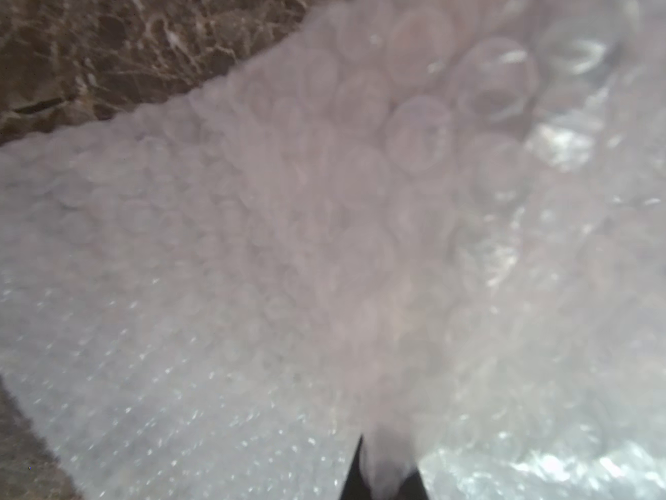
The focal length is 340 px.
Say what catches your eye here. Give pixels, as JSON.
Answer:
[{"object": "pinched bubble wrap", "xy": [382, 215]}]

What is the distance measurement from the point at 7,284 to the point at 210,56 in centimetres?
10.8

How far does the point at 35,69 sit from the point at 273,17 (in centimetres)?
7.5

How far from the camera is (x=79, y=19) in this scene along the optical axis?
11.0 centimetres

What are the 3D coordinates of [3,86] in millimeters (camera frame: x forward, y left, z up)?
(121, 99, 47)

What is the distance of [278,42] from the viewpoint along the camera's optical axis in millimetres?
102

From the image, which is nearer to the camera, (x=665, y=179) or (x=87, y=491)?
(x=665, y=179)

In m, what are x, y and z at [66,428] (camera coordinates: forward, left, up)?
(0.167, 0.115, -0.074)

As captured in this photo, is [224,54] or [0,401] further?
[0,401]

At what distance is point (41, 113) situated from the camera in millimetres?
122

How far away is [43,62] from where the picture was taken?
11.6cm

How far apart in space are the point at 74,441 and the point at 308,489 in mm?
108

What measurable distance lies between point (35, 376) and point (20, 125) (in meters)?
0.095

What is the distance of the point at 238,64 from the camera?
0.105m

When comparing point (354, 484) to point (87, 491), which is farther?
point (87, 491)

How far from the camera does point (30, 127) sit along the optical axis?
0.124m

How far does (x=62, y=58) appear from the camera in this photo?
115 mm

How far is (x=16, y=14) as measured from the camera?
11.3 cm
